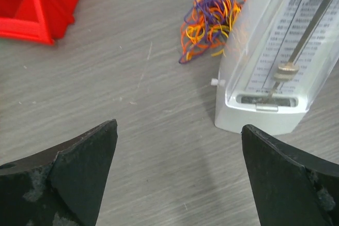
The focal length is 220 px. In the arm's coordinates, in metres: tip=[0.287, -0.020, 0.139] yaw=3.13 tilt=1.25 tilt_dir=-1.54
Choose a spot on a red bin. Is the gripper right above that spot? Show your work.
Red bin: at (14, 9)
Spot straight below the gripper: (193, 155)
Offset right in the image ~ -0.290 m
Offset up in the image ~ 0.235 m
Image right, in the arm's axes = (cos(yaw), sin(yaw)) = (cos(3.13), sin(3.13)) = (-1.000, 0.012)
Image up, in the arm's axes = (-sin(yaw), cos(yaw)) = (-0.012, -1.000)
Move = offset right * image right + offset up * image up = -0.290 * (-1.000, 0.012) + 0.235 * (-0.012, -1.000) = (0.287, -0.238) m
Target = tip + move = (0.287, -0.020) + (0.287, -0.238) = (0.574, -0.258) m
Distance to move = sqrt(0.287**2 + (-0.238)**2) = 0.373 m
Lined up (within 0.02 m)? 0.373 >= 0.02, so no
